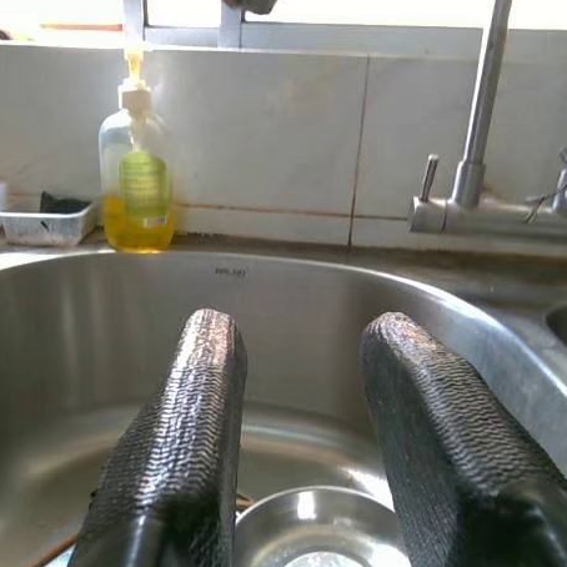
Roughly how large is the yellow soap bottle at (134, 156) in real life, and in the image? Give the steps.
Real size ≈ 19.1 cm
Edge pixels: (129, 45), (140, 251)
Apparent size = √((140 - 129)² + (251 - 45)²) = 206 px
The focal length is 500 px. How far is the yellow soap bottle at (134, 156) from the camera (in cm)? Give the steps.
Distance = focal length × real size / apparent size = 500 × 19.1 / 206 = 46.4 cm
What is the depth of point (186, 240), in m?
0.541
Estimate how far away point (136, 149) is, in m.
0.479
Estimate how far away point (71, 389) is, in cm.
50.1
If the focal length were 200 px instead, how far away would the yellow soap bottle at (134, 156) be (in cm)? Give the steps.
Distance = focal length × real size / apparent size = 200 × 19.1 / 206 = 18.5 cm
